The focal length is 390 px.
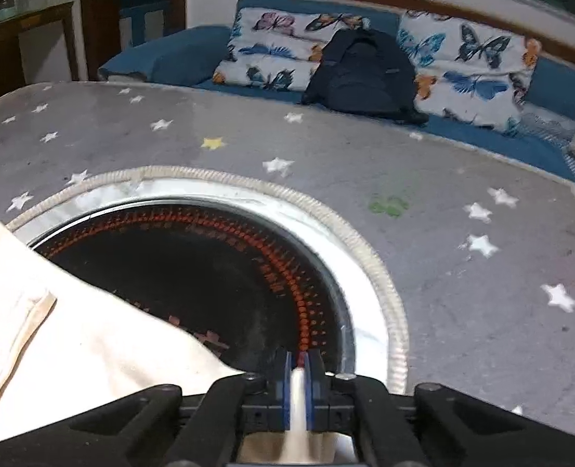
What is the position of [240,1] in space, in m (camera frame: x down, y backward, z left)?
(-1.147, -1.651, 0.235)

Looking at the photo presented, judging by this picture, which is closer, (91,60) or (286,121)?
(286,121)

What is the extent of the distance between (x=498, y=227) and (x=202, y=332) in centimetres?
24.0

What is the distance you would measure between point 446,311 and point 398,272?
4.0cm

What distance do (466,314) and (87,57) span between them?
288.8cm

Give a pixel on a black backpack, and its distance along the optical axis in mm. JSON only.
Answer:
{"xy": [364, 72], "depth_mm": 1311}

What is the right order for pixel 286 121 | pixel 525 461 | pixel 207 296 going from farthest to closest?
pixel 286 121
pixel 207 296
pixel 525 461

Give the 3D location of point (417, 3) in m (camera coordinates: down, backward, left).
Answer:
(-1.224, -1.693, -0.668)

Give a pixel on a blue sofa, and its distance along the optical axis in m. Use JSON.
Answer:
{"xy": [187, 56], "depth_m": 1.411}

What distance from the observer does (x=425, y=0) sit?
1680mm

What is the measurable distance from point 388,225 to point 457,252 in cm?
5.4

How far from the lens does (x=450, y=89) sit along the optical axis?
1.40 m

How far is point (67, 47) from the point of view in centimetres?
222.1

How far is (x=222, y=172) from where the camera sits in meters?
0.32

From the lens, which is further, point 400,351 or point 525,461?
point 400,351

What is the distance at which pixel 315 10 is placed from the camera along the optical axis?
1.54 meters

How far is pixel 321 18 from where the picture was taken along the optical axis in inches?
59.65

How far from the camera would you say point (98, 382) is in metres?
0.16

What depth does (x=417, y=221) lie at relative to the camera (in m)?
0.28
